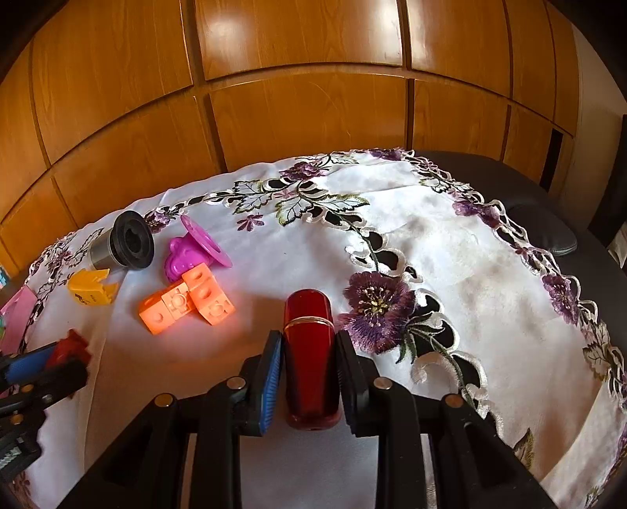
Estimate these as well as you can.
closest to lens, the surface at (247, 378) or the surface at (420, 94):
The surface at (247, 378)
the surface at (249, 94) distance from viewpoint:
12.3 in
depth to the surface at (453, 325):
4.9 in
